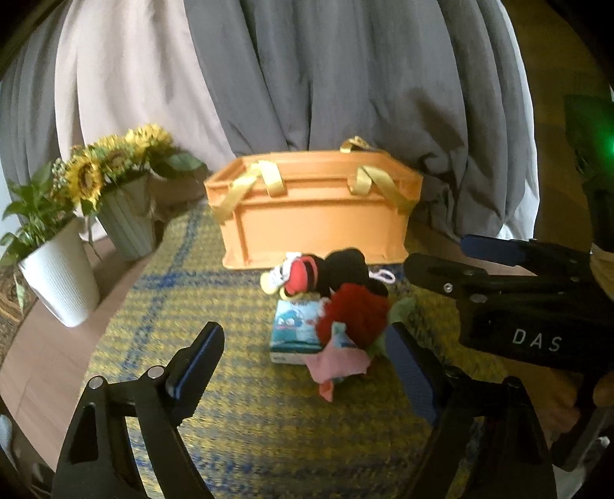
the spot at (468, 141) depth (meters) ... 0.333
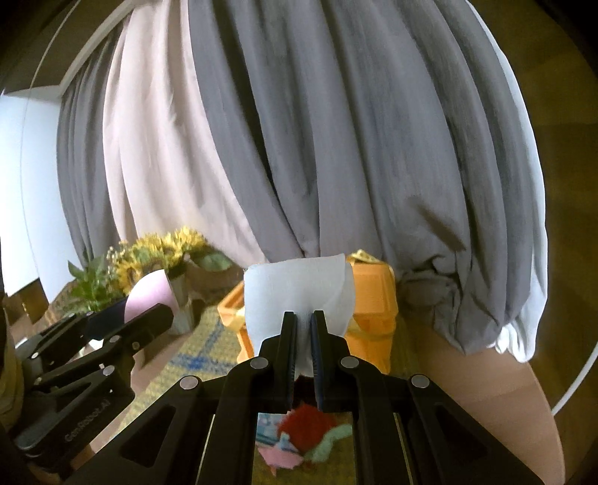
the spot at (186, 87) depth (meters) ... 0.454
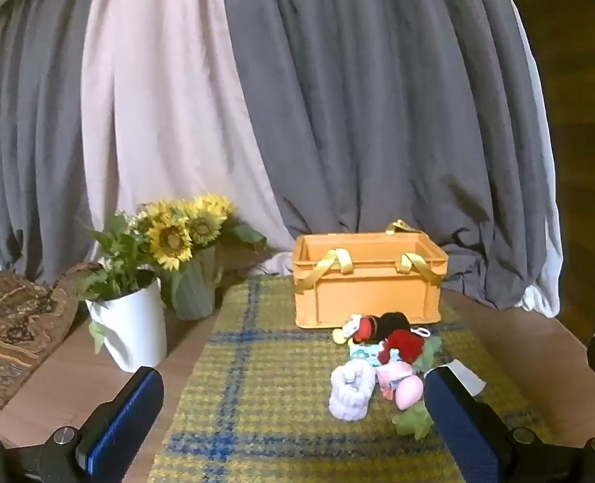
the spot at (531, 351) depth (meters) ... 0.444
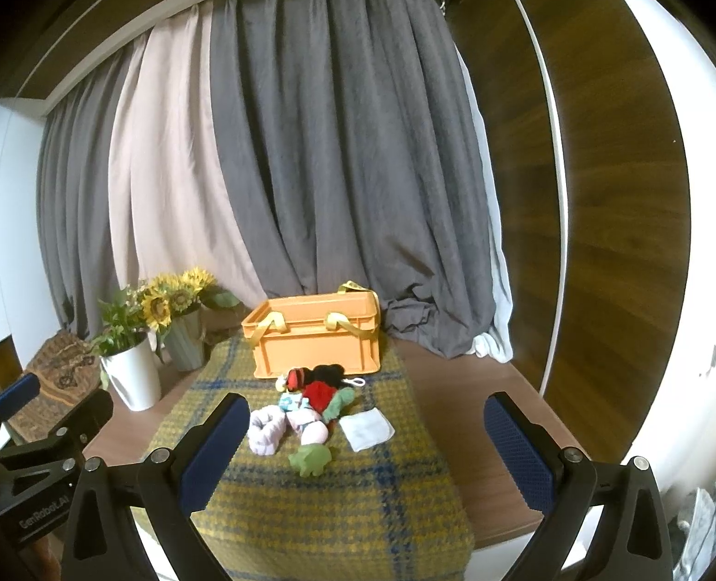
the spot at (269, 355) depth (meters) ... 0.597
